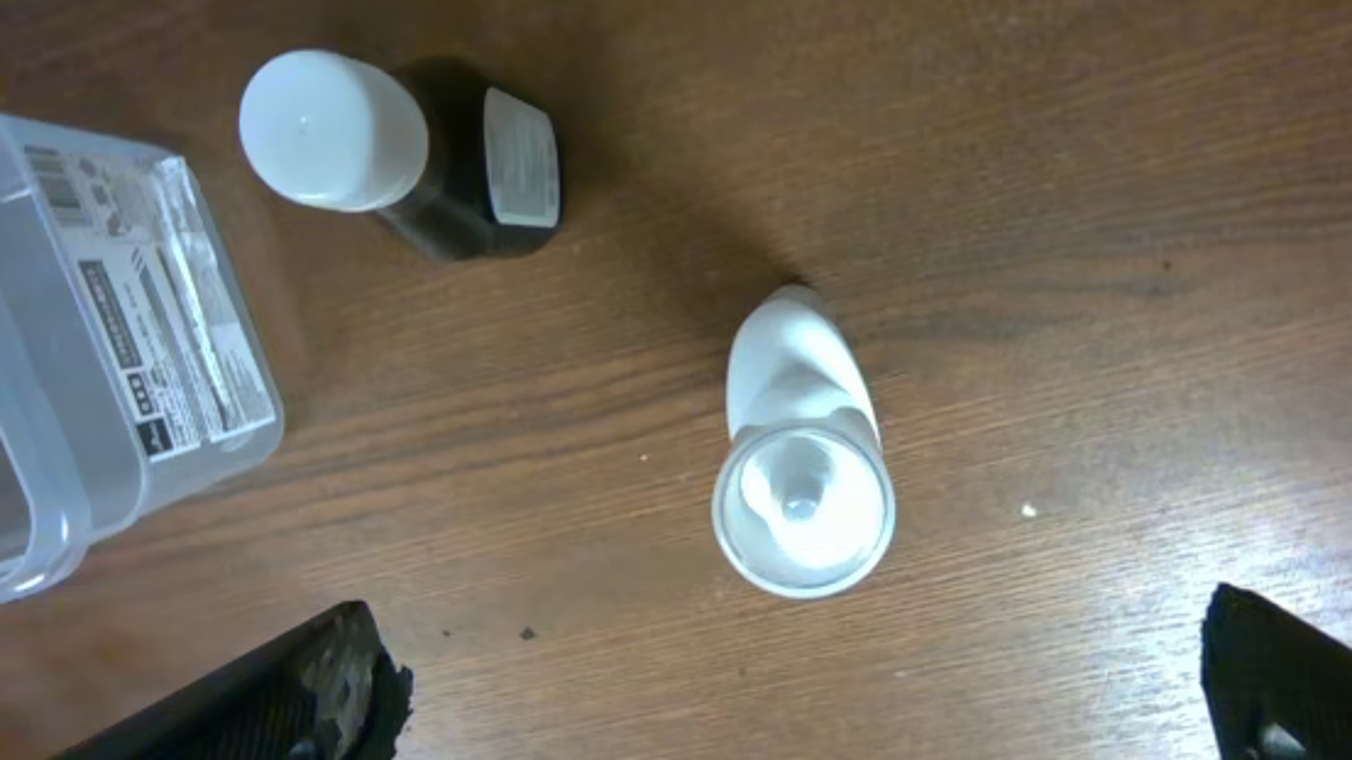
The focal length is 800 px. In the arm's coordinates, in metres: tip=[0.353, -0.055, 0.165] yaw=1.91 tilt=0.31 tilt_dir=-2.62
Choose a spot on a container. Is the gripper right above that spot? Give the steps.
Container: at (135, 406)
Spot straight below the gripper: (778, 508)
Gap right in the image ~ -0.179 m
Gap up in the image ~ 0.006 m
Image right, in the arm's axes = (cos(yaw), sin(yaw)) = (cos(1.91), sin(1.91)) = (-0.333, 0.943)
Image up, in the arm's axes = (-sin(yaw), cos(yaw)) = (-0.943, -0.333)
Move = gap right * image right + gap up * image up = -0.179 * (-0.333, 0.943) + 0.006 * (-0.943, -0.333) = (0.054, -0.171) m
Target = tip + move = (0.353, -0.055) + (0.054, -0.171) = (0.407, -0.226) m
Length of the move = sqrt(0.054**2 + (-0.171)**2) = 0.179 m
Lined up (within 0.02 m)? 0.179 >= 0.02, so no
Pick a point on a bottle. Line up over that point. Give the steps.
Bottle: at (411, 147)
Spot straight below the gripper: (778, 508)
Gap right in the image ~ -0.078 m
Gap up in the image ~ 0.069 m
Image right, in the arm's axes = (cos(yaw), sin(yaw)) = (cos(1.91), sin(1.91)) = (-0.333, 0.943)
Image up, in the arm's axes = (-sin(yaw), cos(yaw)) = (-0.943, -0.333)
Move = gap right * image right + gap up * image up = -0.078 * (-0.333, 0.943) + 0.069 * (-0.943, -0.333) = (-0.039, -0.097) m
Target = tip + move = (0.353, -0.055) + (-0.039, -0.097) = (0.314, -0.152) m
Length of the move = sqrt((-0.039)**2 + (-0.097)**2) = 0.105 m
Already lined up (within 0.02 m)? 0.105 >= 0.02, so no
